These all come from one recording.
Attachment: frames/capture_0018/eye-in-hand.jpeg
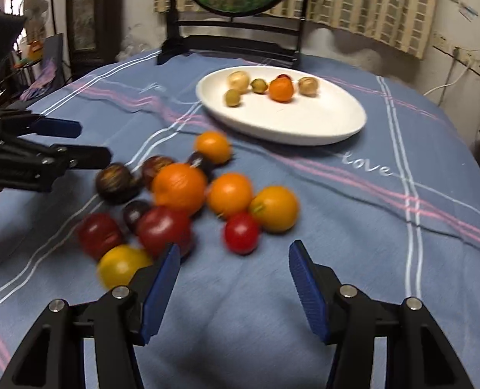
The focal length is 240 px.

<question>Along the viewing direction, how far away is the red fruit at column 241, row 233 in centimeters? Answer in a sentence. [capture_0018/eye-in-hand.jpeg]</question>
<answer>The red fruit at column 241, row 233 is at a depth of 16.9 centimeters.</answer>
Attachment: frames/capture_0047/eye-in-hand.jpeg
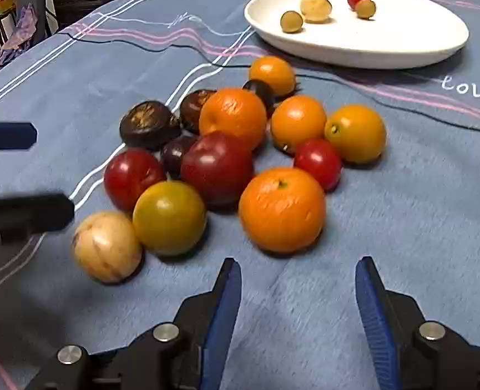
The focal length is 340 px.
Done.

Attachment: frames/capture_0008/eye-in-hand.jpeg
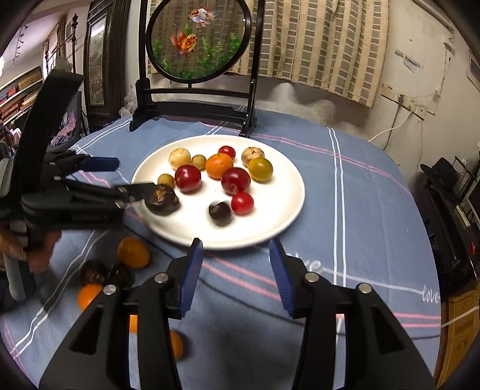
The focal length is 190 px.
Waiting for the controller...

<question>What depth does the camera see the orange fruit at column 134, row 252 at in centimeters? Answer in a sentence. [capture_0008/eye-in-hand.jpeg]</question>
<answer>As far as I can tell, the orange fruit at column 134, row 252 is 16.7 centimeters from the camera.</answer>
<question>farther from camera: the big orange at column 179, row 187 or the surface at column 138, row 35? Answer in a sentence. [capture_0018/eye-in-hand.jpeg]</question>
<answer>Out of the big orange at column 179, row 187 and the surface at column 138, row 35, the one further from the camera is the surface at column 138, row 35.</answer>
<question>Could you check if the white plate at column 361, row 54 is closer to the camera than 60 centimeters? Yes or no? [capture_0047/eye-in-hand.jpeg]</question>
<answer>yes</answer>
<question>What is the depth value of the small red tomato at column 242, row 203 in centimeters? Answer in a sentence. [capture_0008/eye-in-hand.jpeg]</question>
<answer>The small red tomato at column 242, row 203 sits 23.1 centimeters from the camera.</answer>
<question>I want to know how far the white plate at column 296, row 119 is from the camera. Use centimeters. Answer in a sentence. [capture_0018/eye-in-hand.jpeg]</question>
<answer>The estimated depth of the white plate at column 296, row 119 from the camera is 32.0 centimeters.</answer>
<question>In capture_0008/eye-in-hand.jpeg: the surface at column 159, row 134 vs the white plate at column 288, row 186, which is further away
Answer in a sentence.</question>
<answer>Of the surface at column 159, row 134 and the white plate at column 288, row 186, the more remote from the camera is the surface at column 159, row 134.</answer>
